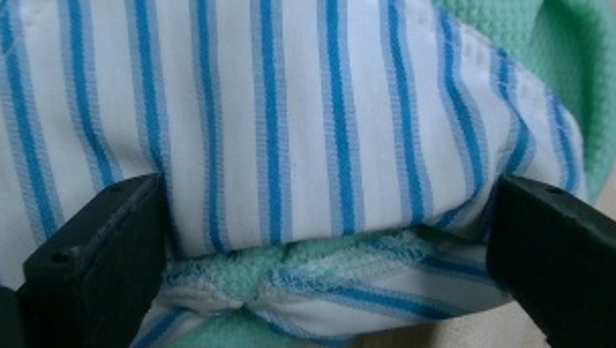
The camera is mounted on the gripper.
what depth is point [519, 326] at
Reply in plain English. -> The picture puts point [519, 326] at a depth of 11.6 cm.
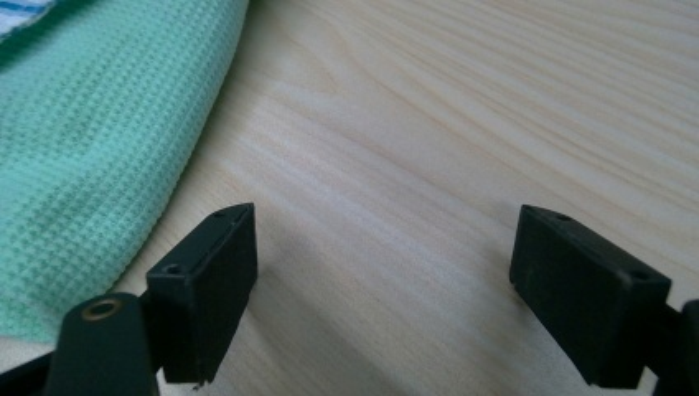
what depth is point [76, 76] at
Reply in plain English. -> The picture puts point [76, 76] at a depth of 9.8 cm.
